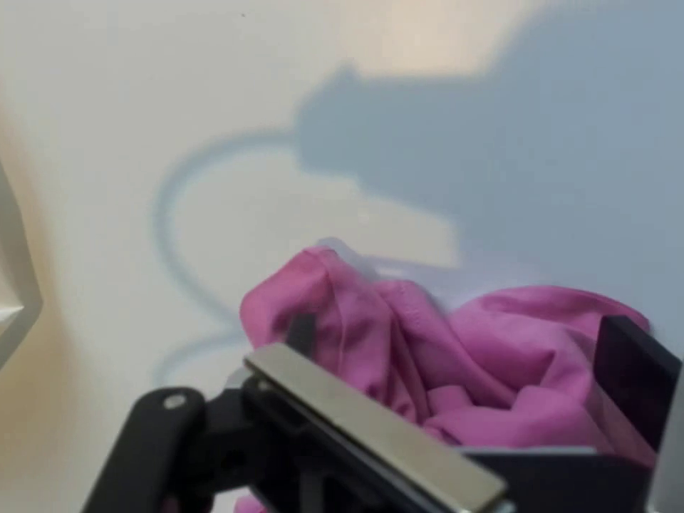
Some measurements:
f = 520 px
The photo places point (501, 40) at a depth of 18.9 centimeters.
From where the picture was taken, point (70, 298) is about 26.7 centimeters away.
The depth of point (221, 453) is 10.9 centimeters.
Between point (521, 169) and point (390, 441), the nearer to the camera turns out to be point (390, 441).
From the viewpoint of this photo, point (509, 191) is 20.4 centimeters away.
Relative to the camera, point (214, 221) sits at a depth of 23.7 centimeters.
